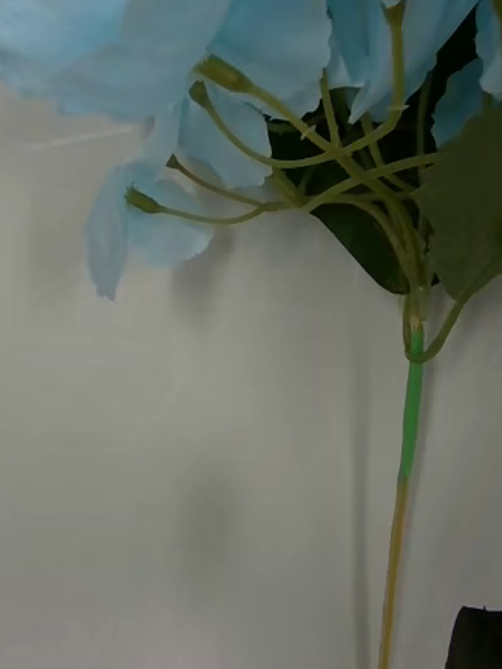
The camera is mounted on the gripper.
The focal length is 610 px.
Of the two, pixel (325, 484) and pixel (170, 241), the farther is pixel (325, 484).
The distance between the camera and pixel (456, 451) comes out to 7.0 inches.
In camera coordinates, pixel (436, 314) has a depth of 6.7 inches.
Measured from the camera, pixel (433, 666) is 7.5 inches away.
